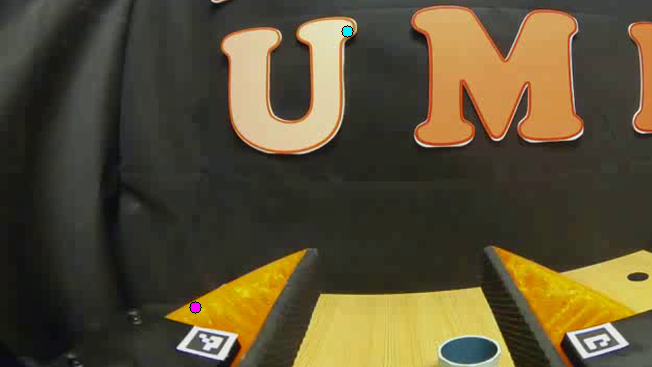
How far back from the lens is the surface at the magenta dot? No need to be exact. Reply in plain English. The surface at the magenta dot lies at roughly 107 mm from the camera.
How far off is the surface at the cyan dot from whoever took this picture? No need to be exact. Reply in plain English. From where the picture was taken, the surface at the cyan dot is about 600 mm away.
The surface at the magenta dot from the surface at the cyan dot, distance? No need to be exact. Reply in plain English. The Euclidean distance from the surface at the magenta dot to the surface at the cyan dot measures 639 mm.
